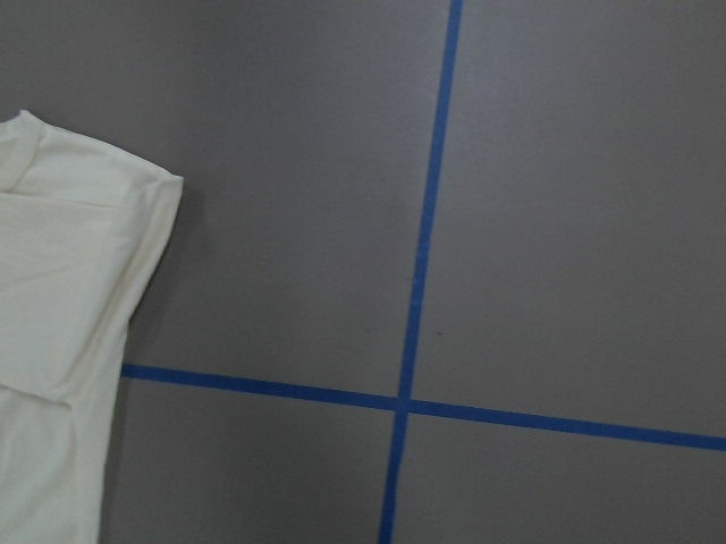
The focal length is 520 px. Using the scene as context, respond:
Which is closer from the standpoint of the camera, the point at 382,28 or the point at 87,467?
the point at 87,467

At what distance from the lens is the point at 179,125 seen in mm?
417

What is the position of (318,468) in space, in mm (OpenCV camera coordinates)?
(-34, 146, 385)

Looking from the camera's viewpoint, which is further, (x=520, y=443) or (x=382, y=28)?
(x=382, y=28)

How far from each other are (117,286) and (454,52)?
327mm

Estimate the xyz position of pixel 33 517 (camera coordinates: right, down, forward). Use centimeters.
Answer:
(-23.6, 17.6, 37.1)

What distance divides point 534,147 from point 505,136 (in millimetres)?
26

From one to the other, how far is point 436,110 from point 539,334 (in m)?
0.197

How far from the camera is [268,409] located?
1.278 feet

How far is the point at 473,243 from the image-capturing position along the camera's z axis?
41.3 cm

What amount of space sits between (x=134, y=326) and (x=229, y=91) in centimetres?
20.0

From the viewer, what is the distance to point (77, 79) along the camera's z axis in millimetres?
419

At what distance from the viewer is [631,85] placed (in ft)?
1.434

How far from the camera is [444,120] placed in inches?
16.78

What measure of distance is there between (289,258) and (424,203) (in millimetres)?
115

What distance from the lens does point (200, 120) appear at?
41.8 centimetres

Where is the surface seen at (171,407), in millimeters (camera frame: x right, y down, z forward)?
(-142, 101, 387)

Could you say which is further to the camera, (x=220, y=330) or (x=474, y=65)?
(x=474, y=65)

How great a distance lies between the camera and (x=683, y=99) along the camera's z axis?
1.435ft

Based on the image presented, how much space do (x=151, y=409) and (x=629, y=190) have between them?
0.409 metres

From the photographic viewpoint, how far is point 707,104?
17.23 inches
